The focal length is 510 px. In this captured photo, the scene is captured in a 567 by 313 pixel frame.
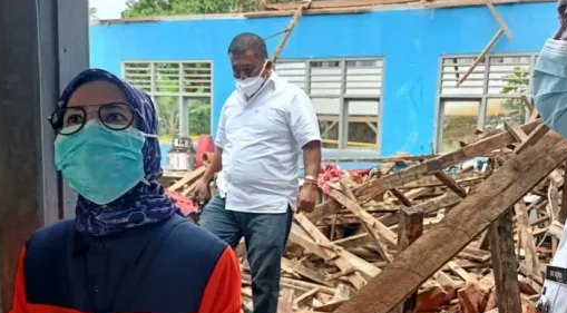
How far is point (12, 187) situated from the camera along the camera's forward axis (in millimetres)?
1370

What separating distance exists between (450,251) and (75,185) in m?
1.21

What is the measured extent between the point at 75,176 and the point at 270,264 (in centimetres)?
204

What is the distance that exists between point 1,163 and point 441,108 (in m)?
9.66

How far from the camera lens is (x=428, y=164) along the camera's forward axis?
5.05 metres

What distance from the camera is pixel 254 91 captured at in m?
3.51

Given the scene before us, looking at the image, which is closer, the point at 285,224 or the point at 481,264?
the point at 285,224

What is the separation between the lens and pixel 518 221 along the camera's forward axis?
5.15 m

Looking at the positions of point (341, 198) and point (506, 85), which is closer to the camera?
point (341, 198)

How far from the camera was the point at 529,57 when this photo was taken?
9040mm

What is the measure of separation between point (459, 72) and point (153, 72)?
23.1 ft

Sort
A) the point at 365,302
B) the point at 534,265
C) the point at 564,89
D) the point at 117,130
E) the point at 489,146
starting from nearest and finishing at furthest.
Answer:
the point at 564,89 → the point at 117,130 → the point at 365,302 → the point at 534,265 → the point at 489,146

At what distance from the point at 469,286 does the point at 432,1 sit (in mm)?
7356

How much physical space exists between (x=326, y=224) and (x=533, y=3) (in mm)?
5816

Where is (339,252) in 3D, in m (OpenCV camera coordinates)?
(0.58, 0.99, 5.27)

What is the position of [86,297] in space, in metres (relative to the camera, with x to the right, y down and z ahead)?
(-0.50, 0.36, 1.35)

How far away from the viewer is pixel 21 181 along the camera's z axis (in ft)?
4.51

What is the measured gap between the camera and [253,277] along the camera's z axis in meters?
3.40

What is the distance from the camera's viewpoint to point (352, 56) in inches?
413

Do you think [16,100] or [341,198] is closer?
[16,100]

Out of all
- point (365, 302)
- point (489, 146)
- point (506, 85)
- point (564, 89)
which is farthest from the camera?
point (506, 85)

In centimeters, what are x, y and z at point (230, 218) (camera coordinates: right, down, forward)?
(-36, 43, 355)

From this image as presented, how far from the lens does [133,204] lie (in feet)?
4.80
